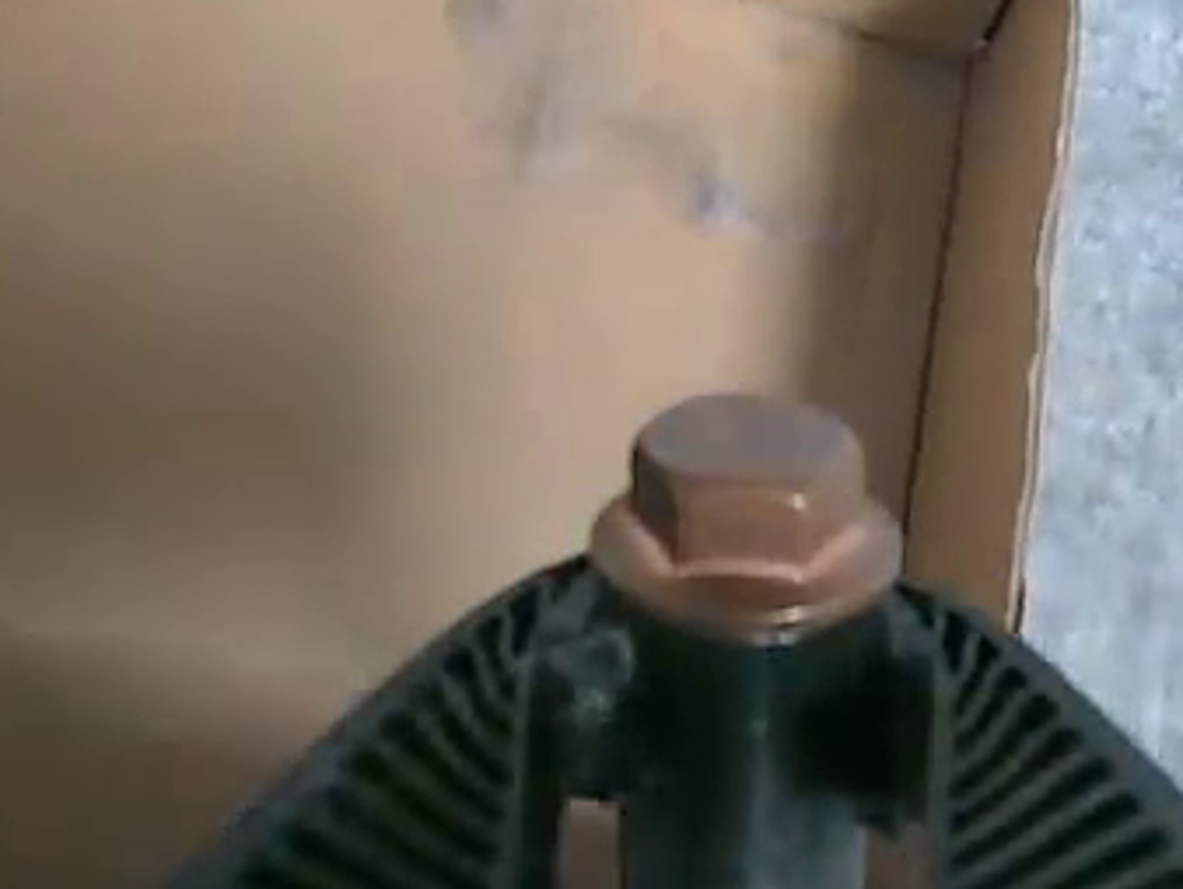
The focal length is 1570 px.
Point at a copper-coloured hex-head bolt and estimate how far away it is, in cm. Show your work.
Pixel: (743, 533)
Edge pixels: (600, 518), (887, 518)
Size in pixels = 887 − 600 = 287 px
Physical size ≈ 2.0 cm
Distance = focal length × physical size ÷ size in pixels = 1570 × 2.0 ÷ 287 = 10.9 cm
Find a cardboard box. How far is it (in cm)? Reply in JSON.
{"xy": [285, 68], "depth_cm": 23.4}
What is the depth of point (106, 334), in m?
0.215
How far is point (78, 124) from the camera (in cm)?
22.4
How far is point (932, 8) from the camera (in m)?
0.246
